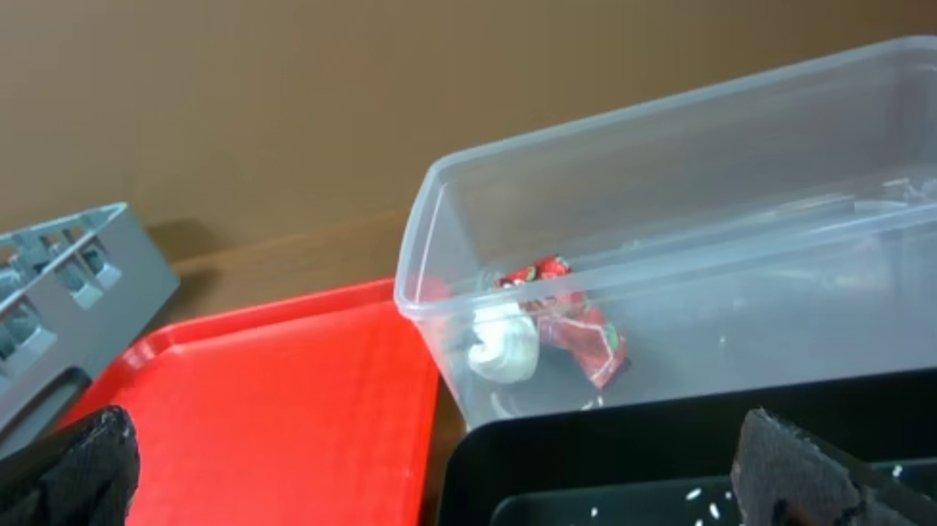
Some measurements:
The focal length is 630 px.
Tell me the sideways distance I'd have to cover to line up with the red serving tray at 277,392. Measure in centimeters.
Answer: 11.1 cm left or so.
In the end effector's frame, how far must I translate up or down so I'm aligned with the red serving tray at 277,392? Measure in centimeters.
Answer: The gripper should go 22.3 cm down.
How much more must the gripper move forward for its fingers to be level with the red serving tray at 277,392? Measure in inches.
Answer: Something like 10.5 in.
